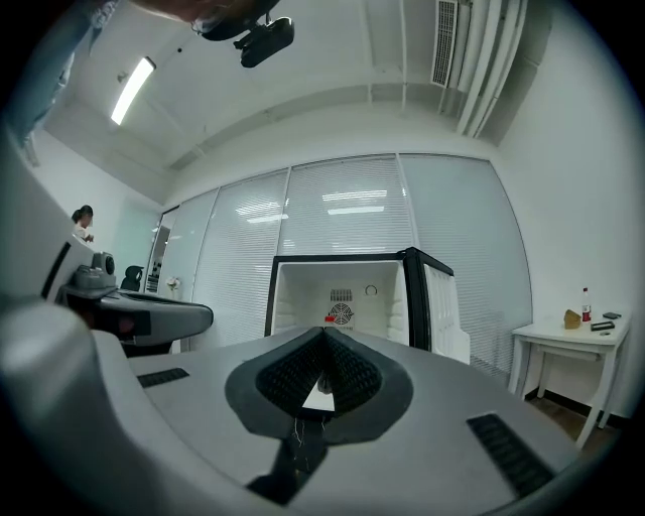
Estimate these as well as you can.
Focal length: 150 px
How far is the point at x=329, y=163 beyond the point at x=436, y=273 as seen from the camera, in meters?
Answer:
0.952 m
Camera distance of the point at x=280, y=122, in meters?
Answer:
1.878 m
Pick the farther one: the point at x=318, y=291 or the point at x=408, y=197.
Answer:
the point at x=408, y=197
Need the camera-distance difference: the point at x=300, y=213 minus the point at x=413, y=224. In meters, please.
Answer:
0.287 m
